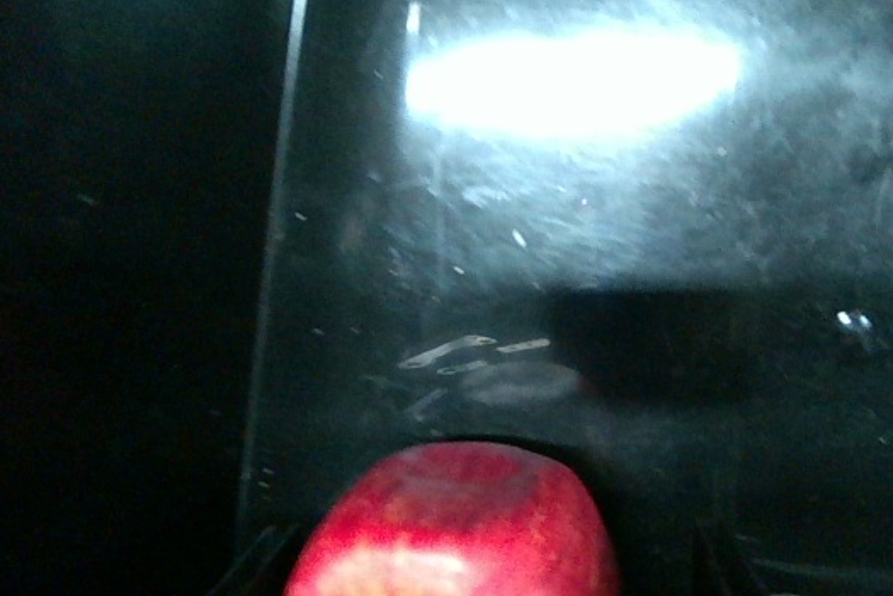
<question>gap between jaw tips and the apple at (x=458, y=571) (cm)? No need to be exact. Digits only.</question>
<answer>5</answer>
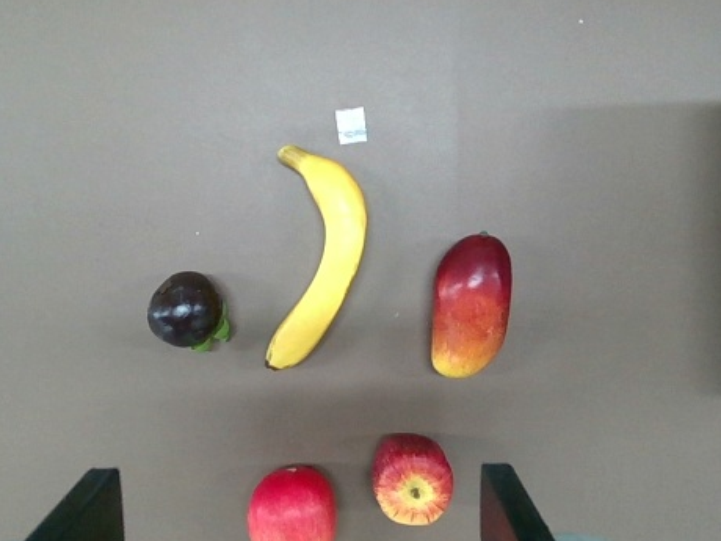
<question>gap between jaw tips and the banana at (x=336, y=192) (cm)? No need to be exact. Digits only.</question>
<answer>35</answer>
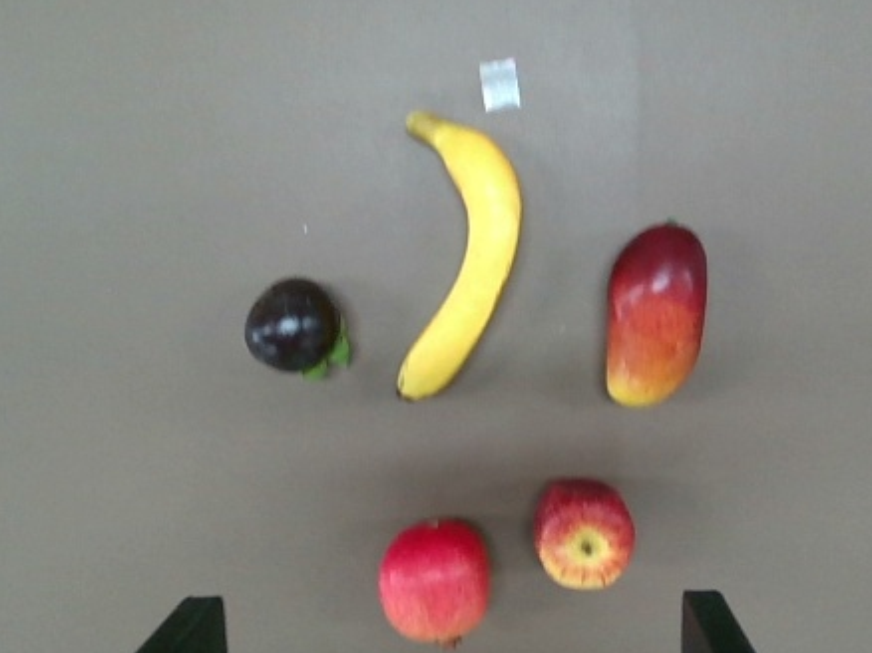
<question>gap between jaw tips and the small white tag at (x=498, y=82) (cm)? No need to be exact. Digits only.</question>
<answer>41</answer>
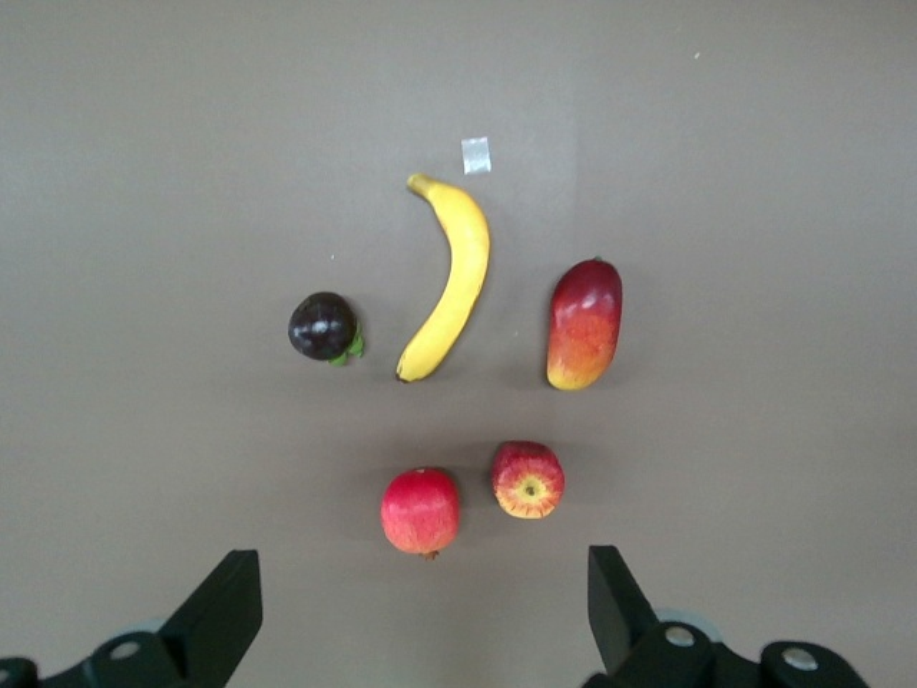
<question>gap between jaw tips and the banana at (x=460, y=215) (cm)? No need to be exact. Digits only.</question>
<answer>37</answer>
